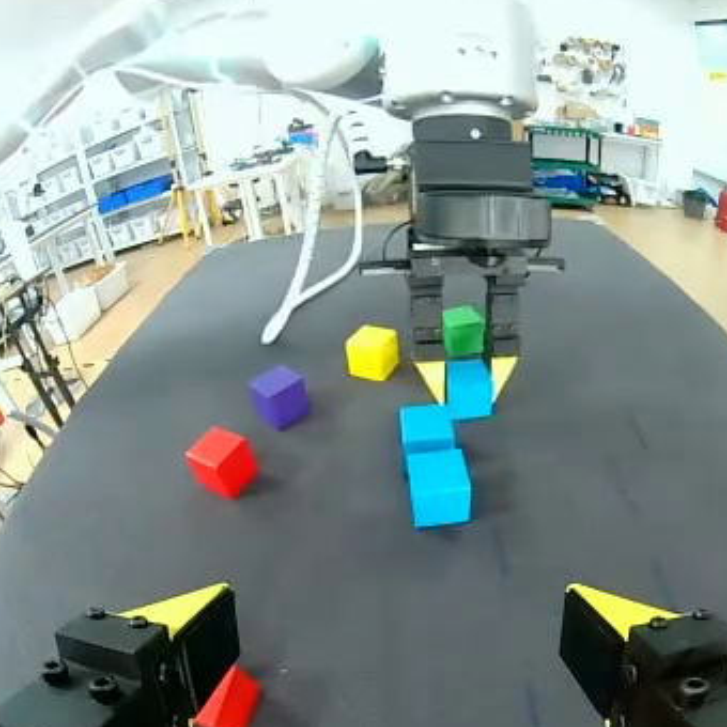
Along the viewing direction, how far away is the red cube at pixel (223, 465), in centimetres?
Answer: Close to 25.2 cm.
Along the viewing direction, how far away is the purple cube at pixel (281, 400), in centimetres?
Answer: Close to 30.4 cm.
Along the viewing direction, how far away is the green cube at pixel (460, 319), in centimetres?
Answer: Close to 36.1 cm.
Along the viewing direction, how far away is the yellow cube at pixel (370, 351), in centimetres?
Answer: Close to 33.7 cm.
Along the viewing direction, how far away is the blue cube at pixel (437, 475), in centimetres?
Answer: Close to 23.6 cm.
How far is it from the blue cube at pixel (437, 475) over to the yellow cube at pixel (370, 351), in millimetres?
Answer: About 139 mm.
